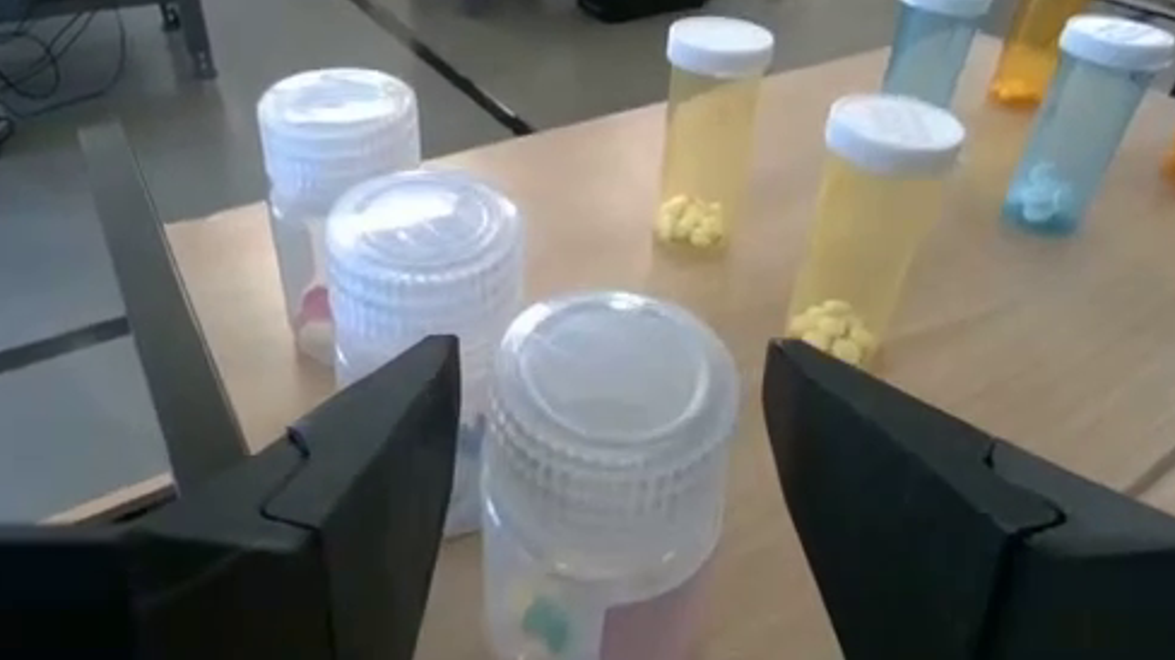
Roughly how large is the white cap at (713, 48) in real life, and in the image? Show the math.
Real size ≈ 2.5 cm
Endpoints: (668, 48), (771, 48)
Apparent size = 771 − 668 = 103 px
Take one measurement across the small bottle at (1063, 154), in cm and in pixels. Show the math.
Real size ≈ 6.4 cm
Endpoints: (1026, 229), (1129, 22)
Apparent size = √((1129 − 1026)² + (229 − 22)²) = 231 px
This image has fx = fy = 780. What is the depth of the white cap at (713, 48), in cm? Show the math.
Depth = focal length × real size / apparent size = 780 × 2.5 / 103 = 18.9 cm
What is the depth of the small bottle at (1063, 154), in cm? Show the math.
Depth = focal length × real size / apparent size = 780 × 6.4 / 231 = 21.6 cm
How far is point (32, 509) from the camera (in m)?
1.233
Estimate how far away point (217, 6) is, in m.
3.129
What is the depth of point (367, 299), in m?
0.115
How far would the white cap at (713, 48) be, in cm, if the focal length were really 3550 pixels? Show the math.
Depth = focal length × real size / apparent size = 3550 × 2.5 / 103 = 86.2 cm
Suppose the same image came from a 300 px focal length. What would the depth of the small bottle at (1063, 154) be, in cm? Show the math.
Depth = focal length × real size / apparent size = 300 × 6.4 / 231 = 8.3 cm
